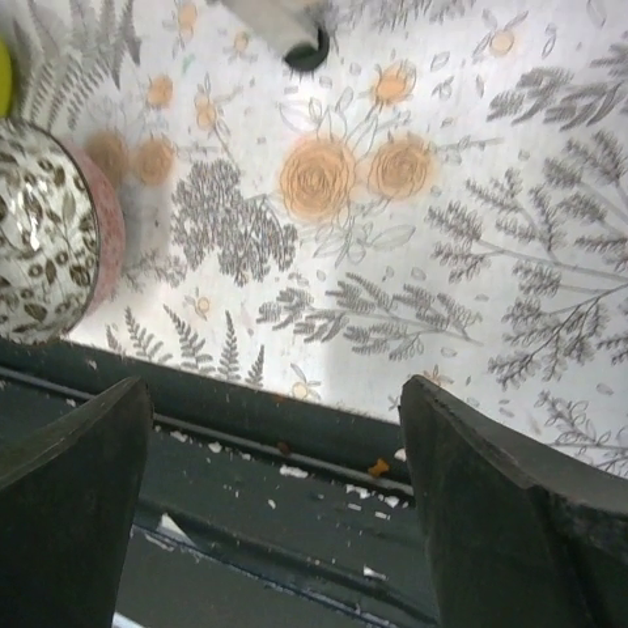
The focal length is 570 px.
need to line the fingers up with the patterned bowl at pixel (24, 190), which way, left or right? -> Confirmed: left.
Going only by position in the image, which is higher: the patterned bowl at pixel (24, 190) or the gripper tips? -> In the image, the patterned bowl at pixel (24, 190) appears higher than the gripper tips.
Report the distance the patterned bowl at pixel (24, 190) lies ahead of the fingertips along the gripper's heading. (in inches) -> About 6.9 inches along the axis.
